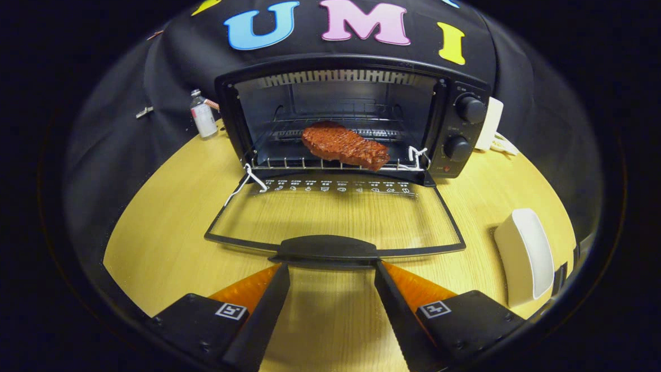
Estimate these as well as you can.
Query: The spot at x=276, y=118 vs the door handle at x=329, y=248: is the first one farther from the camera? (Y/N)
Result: Y
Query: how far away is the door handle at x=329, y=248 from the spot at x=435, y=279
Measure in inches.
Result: approx 4.6 inches
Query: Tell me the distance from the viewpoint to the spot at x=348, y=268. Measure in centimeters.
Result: Maybe 14.9 centimeters.
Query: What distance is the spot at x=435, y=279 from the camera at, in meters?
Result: The depth is 0.142 meters.
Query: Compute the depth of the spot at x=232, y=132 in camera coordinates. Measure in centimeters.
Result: Somewhere near 20.6 centimeters.
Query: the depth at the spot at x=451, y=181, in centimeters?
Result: The camera is 26.3 centimeters from the spot at x=451, y=181.
